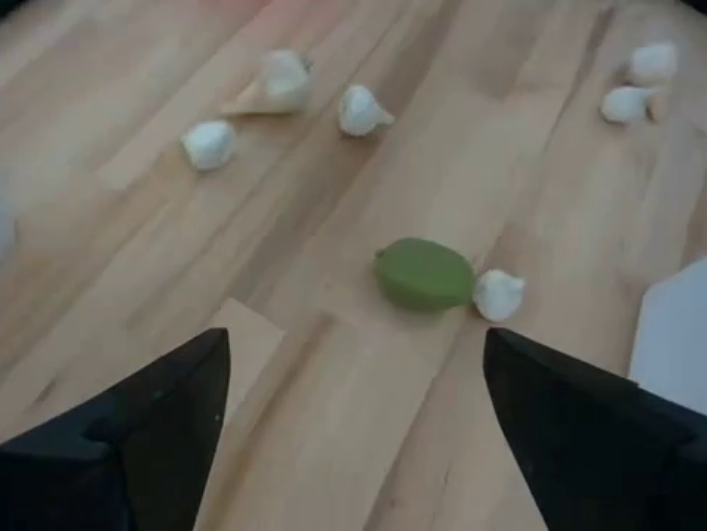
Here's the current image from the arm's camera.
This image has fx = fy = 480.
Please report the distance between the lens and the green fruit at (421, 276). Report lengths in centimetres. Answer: 28 cm
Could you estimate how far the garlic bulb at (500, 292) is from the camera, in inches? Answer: 12 in
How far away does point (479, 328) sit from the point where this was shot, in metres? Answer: 0.32 m
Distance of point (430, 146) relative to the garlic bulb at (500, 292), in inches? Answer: 5 in
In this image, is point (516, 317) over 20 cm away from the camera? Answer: yes
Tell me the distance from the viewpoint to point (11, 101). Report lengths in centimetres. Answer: 30 cm
